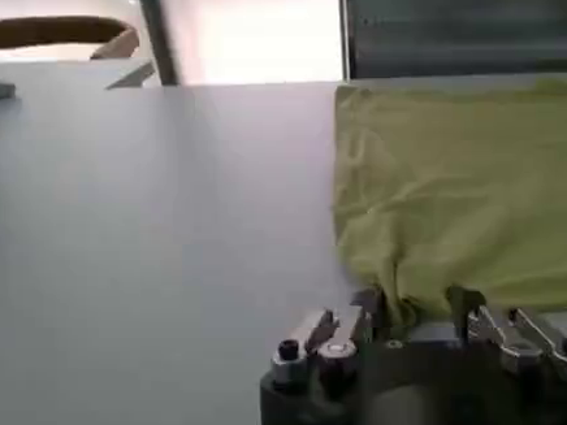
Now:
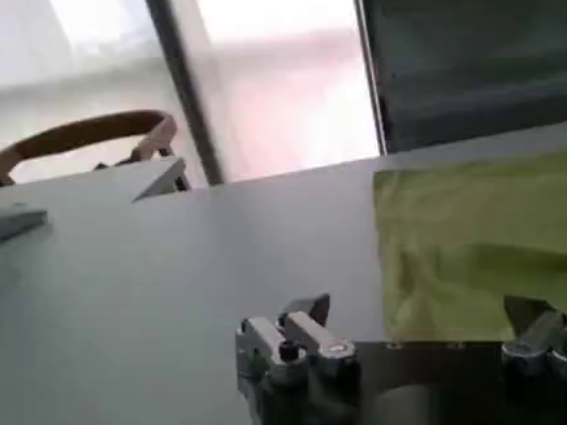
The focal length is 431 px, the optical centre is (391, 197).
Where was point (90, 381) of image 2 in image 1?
[85, 201]
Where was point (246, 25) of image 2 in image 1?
out of view
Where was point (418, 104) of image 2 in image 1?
[386, 50]
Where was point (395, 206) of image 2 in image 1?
[352, 114]
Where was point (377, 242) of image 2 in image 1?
[333, 136]
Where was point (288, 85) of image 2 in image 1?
[259, 15]
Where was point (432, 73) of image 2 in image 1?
[404, 24]
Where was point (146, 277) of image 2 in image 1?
[126, 142]
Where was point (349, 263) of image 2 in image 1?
[308, 147]
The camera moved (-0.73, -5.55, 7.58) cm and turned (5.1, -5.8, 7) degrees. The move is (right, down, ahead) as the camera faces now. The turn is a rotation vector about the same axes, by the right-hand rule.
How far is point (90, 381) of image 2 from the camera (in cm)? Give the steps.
Match in image 1: (85, 201)
Lens distortion: small
With the camera's turn undone = (85, 201) rotated by (-5.1, 5.8, -7) degrees = (149, 271)
Parallax in y = 271 - 381 = -110 px
Pixels from centre = 271 - 197 = 74 px
Depth = (focal length * move down - pixels from centre * move ahead) / parallax = (431 * (-5.55) - 74 * 7.58) / (-110) = (-2392.05 - 560.92) / (-110) = -2952.97 / (-110) = 26.8 cm
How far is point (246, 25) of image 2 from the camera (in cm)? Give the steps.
Match in image 1: out of view, so can't triangulate
Estimated depth: about 153.2 cm
